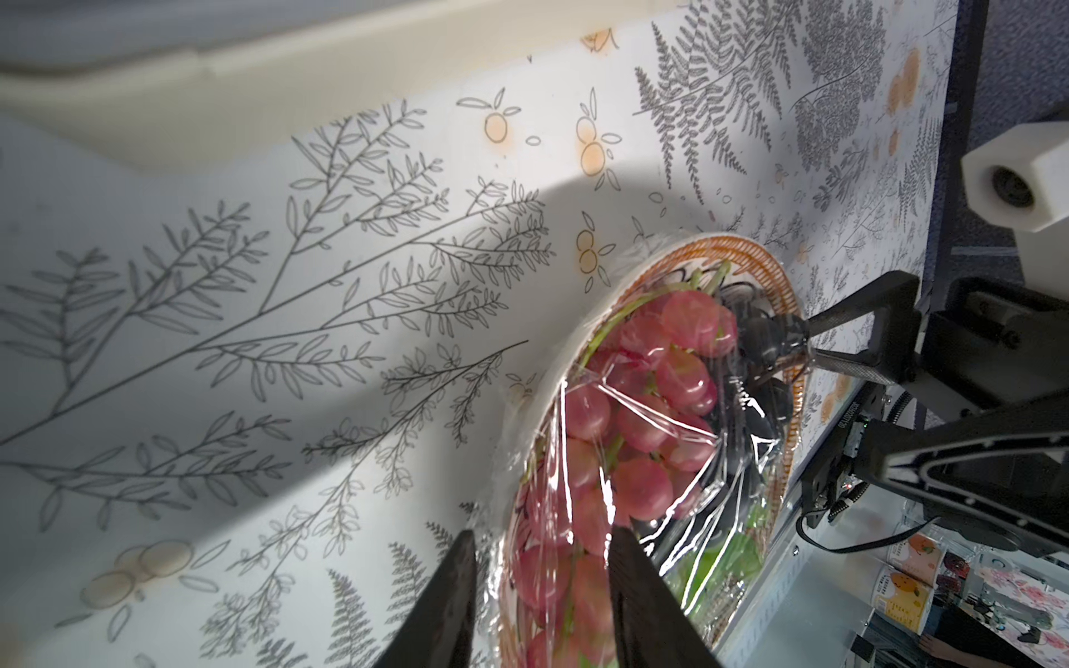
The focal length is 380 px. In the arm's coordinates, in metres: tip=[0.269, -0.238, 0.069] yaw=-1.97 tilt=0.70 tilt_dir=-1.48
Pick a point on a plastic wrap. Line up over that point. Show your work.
Plastic wrap: pixel (651, 439)
Where the gripper would land: (457, 463)
Gap right in the picture ≈ 0.051 m
Gap up in the picture ≈ 0.010 m
Picture right, in the arm's axes = (cos(yaw), sin(yaw)) = (cos(-1.97), sin(-1.97)) = (-0.389, -0.921)
Picture up, in the arm's axes = (-sin(yaw), cos(yaw)) = (0.921, -0.389)
Move = gap right × picture right + gap up × picture up = 0.051 × (-0.389, -0.921) + 0.010 × (0.921, -0.389) = (-0.011, -0.051) m
Target = tip + move = (0.269, -0.238) + (-0.011, -0.051) = (0.258, -0.289) m
Distance to move = √((-0.011)² + (-0.051)²) = 0.052 m
Lined up already (within 0.02 m)? 0.052 ≥ 0.02, so no
